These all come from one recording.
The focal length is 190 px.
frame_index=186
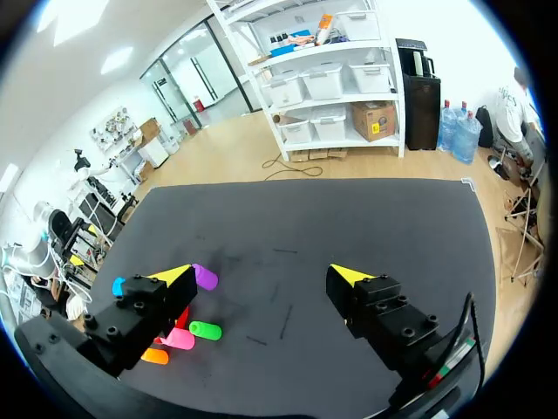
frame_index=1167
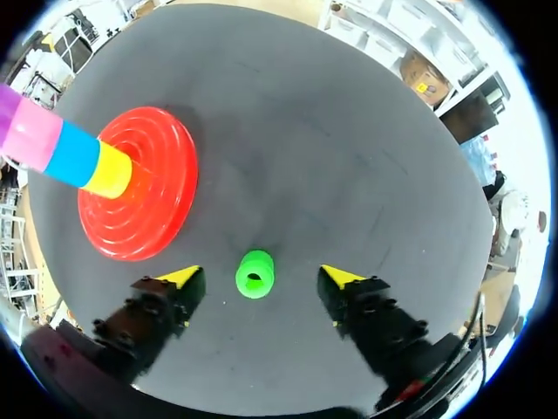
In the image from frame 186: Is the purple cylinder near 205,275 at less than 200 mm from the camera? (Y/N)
N
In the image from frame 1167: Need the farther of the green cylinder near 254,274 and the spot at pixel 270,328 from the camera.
the spot at pixel 270,328
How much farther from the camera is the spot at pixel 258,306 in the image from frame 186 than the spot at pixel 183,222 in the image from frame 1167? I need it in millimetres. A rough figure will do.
103 mm
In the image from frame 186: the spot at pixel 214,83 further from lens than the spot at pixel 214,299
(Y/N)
Y
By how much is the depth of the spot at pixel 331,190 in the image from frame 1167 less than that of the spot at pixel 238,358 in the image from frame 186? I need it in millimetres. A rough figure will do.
39 mm
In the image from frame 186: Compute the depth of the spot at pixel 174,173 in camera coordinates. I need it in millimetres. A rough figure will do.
2798 mm
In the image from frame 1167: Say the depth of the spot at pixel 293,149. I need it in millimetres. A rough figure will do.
172 mm
